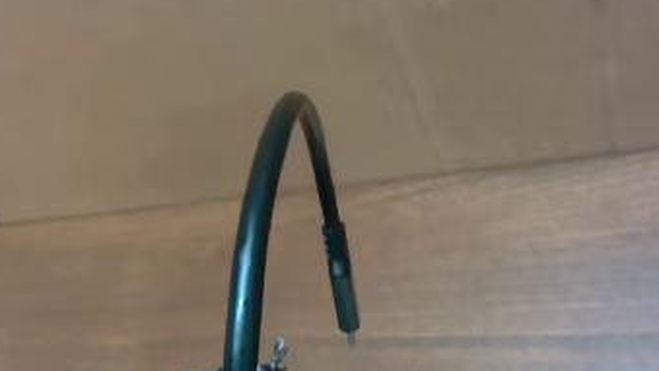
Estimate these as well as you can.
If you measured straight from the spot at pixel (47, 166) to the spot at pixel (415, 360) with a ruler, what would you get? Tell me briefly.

Just about 47.3 cm.

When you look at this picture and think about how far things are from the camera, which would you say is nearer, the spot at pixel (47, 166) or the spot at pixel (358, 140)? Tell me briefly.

The spot at pixel (358, 140), I think.

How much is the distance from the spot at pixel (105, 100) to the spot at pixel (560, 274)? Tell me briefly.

Somewhere around 43.8 cm.

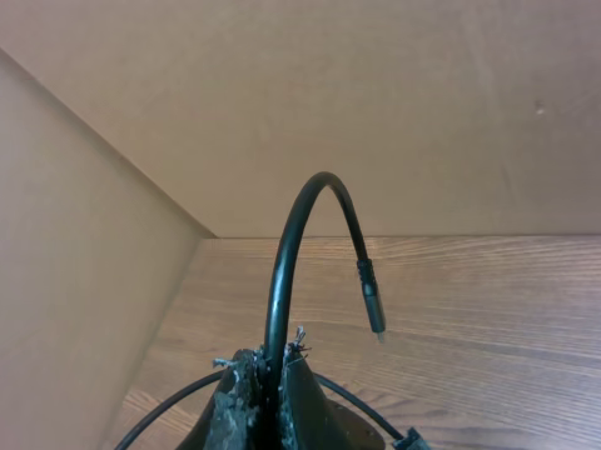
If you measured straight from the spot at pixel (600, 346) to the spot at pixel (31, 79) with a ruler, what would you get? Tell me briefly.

Just about 95.3 cm.

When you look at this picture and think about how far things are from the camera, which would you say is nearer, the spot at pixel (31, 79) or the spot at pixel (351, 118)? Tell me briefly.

The spot at pixel (351, 118), I think.

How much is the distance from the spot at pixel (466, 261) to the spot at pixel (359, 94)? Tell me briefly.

Somewhere around 30.7 cm.

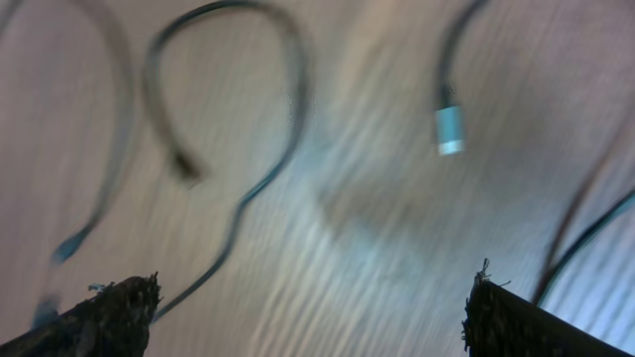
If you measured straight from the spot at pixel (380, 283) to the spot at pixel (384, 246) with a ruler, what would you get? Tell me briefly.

Just about 2.6 cm.

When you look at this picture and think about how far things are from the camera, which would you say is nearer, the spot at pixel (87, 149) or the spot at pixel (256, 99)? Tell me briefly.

The spot at pixel (256, 99), I think.

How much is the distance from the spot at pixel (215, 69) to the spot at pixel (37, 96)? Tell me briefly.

Somewhere around 17.9 cm.

